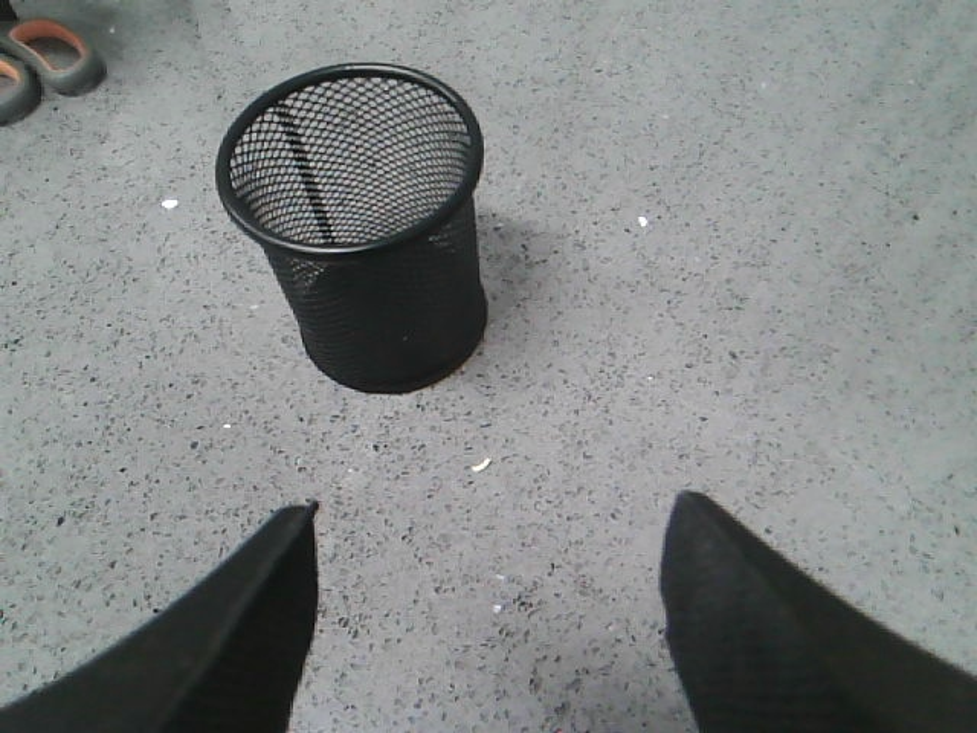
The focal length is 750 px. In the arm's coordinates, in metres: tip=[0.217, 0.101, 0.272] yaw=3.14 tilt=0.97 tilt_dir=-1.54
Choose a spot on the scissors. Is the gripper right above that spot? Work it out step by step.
Scissors: at (25, 61)
Spot straight below the gripper: (529, 724)
Gap right in the picture ~ -0.263 m
Gap up in the picture ~ 0.341 m
Picture right, in the arm's axes = (cos(yaw), sin(yaw)) = (cos(3.14), sin(3.14)) = (-1.000, 0.002)
Picture up, in the arm's axes = (-sin(yaw), cos(yaw)) = (-0.002, -1.000)
Move = gap right * picture right + gap up * picture up = -0.263 * (-1.000, 0.002) + 0.341 * (-0.002, -1.000) = (0.262, -0.342) m
Goal = tip + move = (0.217, 0.101) + (0.262, -0.342) = (0.479, -0.241) m
Distance to move = sqrt(0.262**2 + (-0.342)**2) = 0.431 m
Lined up (within 0.02 m)? 0.431 >= 0.02, so no
